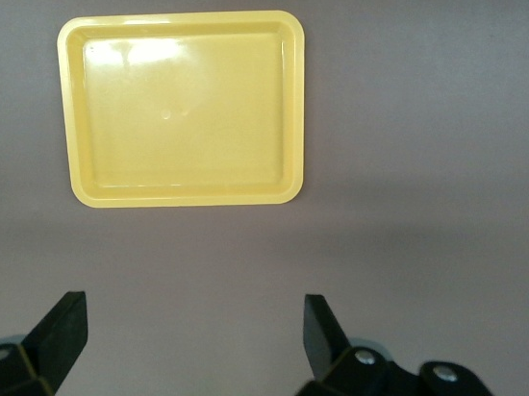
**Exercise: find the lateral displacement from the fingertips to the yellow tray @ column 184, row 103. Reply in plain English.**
Seen from the wrist camera, the yellow tray is offset from the fingertips by 1.7 inches left.

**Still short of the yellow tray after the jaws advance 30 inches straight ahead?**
no

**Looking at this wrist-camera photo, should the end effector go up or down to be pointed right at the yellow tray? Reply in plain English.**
Per the wrist feed, pointing the jaws at the yellow tray needs a move up.

